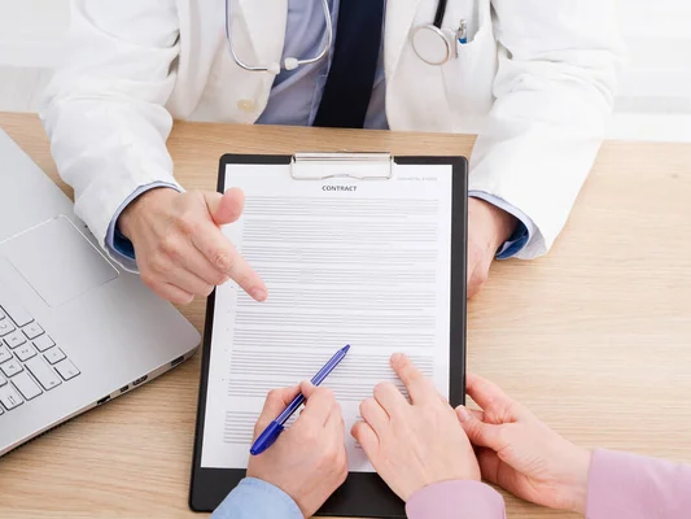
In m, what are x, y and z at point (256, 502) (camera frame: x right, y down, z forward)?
(-0.08, 0.21, 0.73)

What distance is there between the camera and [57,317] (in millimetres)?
871

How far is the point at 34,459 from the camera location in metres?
0.81

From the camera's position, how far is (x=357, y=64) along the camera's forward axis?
1158 mm

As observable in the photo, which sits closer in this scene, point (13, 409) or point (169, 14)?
point (13, 409)

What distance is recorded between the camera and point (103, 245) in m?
0.93

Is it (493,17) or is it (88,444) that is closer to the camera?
(88,444)

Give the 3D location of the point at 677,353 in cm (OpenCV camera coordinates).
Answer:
(35, 10, 89)

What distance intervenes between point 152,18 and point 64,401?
509 millimetres

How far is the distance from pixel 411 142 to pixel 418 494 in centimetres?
49

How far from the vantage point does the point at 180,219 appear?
86 centimetres

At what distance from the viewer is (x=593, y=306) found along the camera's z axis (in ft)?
3.04

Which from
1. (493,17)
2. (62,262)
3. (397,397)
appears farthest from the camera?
(493,17)

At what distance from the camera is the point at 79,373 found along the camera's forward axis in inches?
32.9

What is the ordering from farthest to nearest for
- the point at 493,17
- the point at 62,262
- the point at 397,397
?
the point at 493,17, the point at 62,262, the point at 397,397

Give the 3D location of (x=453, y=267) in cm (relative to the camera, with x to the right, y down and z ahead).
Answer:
(11, 1, 84)

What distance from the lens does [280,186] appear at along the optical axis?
88 centimetres

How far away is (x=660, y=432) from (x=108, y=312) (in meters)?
0.57

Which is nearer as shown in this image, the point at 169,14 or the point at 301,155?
the point at 301,155

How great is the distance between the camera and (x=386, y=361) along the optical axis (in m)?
0.81

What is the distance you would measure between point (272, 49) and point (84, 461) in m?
0.60

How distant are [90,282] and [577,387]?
523 millimetres

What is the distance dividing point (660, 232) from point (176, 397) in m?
0.58
